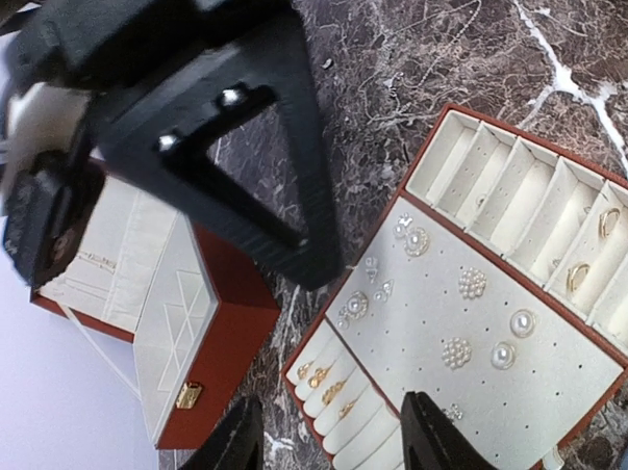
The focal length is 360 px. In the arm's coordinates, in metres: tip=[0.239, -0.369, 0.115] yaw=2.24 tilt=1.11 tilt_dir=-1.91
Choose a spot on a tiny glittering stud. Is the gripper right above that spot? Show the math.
Tiny glittering stud: at (473, 280)
Spot straight below the gripper: (461, 391)
Gap right in the picture ~ 0.013 m
Gap up in the picture ~ 0.049 m
Picture right, in the arm's axes = (cos(yaw), sin(yaw)) = (cos(2.24), sin(2.24)) = (-0.620, 0.784)
Picture up, in the arm's axes = (-sin(yaw), cos(yaw)) = (-0.784, -0.620)
Move = gap right * picture right + gap up * picture up = 0.013 * (-0.620, 0.784) + 0.049 * (-0.784, -0.620) = (-0.046, -0.020) m
Goal = tip + move = (0.239, -0.369) + (-0.046, -0.020) = (0.193, -0.389) m
Distance to move = sqrt((-0.046)**2 + (-0.020)**2) = 0.050 m
Lined up (within 0.02 m)? 0.050 >= 0.02, so no
